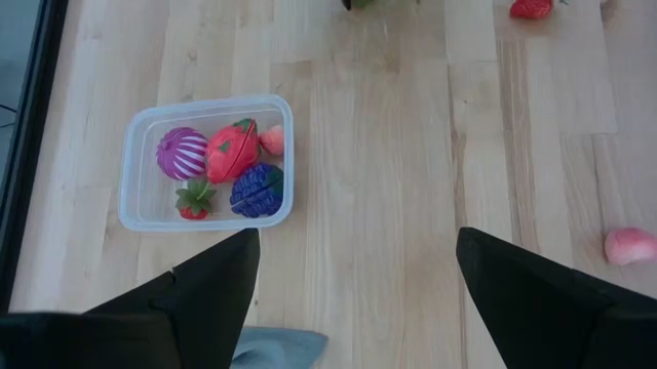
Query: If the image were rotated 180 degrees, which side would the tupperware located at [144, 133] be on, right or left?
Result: right
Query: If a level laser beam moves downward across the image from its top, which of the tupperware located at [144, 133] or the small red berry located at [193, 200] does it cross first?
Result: the tupperware
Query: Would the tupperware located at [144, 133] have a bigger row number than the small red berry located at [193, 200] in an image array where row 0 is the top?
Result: no
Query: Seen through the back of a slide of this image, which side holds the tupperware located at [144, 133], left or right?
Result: right
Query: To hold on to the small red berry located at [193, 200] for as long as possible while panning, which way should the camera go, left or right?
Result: left
